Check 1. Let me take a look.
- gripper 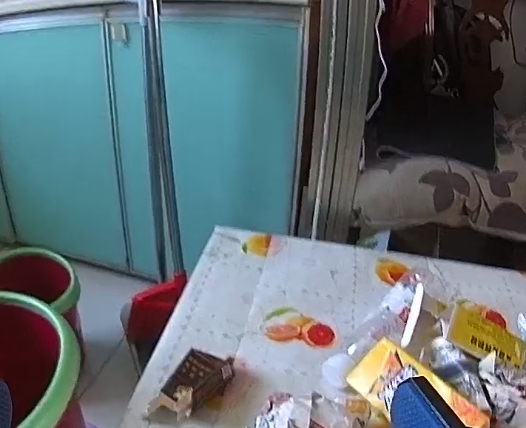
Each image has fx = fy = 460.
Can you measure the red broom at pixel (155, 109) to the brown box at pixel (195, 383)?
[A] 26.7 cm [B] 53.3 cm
[B]
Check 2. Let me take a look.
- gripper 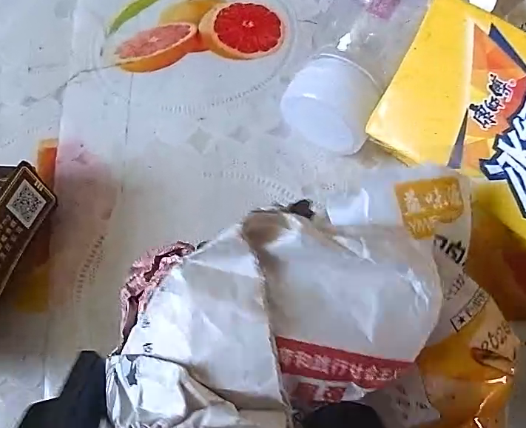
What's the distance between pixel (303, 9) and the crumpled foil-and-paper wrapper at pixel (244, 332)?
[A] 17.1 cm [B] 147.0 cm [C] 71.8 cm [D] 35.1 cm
[A]
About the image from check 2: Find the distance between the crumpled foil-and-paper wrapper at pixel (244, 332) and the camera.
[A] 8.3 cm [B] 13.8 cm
[A]
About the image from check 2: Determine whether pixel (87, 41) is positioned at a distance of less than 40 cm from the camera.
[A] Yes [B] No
[A]
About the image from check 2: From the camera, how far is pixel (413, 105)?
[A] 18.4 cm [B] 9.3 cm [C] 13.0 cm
[C]
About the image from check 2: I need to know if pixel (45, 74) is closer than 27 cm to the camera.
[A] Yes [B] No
[A]
